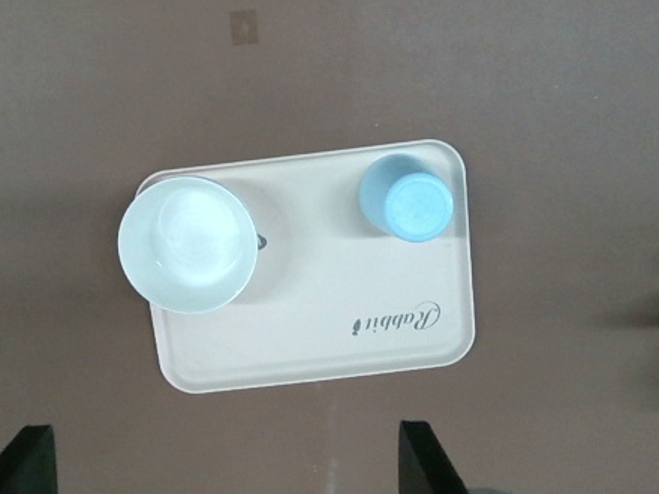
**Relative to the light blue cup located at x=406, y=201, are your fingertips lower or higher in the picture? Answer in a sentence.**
In the picture, the fingertips appear lower than the light blue cup located at x=406, y=201.

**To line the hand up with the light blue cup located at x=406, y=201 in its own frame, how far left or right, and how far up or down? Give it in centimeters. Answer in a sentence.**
The sideways and vertical offset from the gripper's axis to the light blue cup located at x=406, y=201 is 11.2 cm right and 4.9 cm up.

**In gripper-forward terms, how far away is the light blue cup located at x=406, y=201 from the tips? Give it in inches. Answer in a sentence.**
The axial distance from the jaws to the light blue cup located at x=406, y=201 is 10.5 in.

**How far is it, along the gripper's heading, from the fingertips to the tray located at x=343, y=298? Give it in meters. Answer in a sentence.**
The axial distance from the jaws to the tray located at x=343, y=298 is 0.393 m.

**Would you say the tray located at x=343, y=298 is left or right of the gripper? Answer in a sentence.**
The tray located at x=343, y=298 is positioned to the gripper's right.

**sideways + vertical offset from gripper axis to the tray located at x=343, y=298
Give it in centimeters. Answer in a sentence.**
The alignment correction needed for the tray located at x=343, y=298 in the gripper frame is 8.4 cm right and 5.3 cm down.

